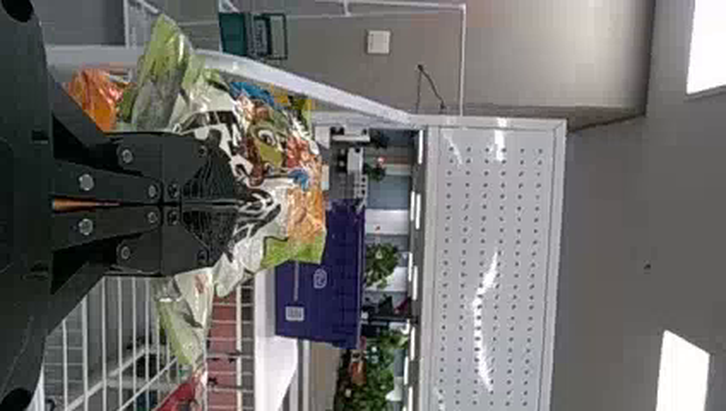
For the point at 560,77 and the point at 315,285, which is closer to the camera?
the point at 315,285

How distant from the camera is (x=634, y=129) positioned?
217.2 cm

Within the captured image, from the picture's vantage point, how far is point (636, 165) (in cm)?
214.1

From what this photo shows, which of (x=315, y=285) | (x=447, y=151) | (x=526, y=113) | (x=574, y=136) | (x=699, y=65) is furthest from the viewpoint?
(x=574, y=136)

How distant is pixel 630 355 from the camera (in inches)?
83.98

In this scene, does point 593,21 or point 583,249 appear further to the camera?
point 583,249

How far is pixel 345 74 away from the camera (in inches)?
85.53

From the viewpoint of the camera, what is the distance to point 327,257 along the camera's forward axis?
4.565ft

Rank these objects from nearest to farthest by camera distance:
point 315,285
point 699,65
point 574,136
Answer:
point 315,285
point 699,65
point 574,136

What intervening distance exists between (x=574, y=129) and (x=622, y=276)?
1.141 m

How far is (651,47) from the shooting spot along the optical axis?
2040mm

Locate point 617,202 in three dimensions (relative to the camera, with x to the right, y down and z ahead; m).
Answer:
(1.595, -0.007, 2.308)

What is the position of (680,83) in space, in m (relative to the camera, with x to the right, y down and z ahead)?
(1.588, -0.606, 1.837)

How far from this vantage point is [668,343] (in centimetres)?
183.9

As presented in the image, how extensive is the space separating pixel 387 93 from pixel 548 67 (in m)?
0.920

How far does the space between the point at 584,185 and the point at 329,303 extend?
2240 mm

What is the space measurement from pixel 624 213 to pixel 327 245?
192.8 cm

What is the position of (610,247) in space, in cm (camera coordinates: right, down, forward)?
(159.7, 28.1, 237.6)

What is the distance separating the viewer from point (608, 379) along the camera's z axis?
233.2 centimetres

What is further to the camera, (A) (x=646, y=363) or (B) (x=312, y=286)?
(A) (x=646, y=363)

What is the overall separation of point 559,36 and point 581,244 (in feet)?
4.878

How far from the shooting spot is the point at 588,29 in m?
2.058

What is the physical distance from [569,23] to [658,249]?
4.351ft
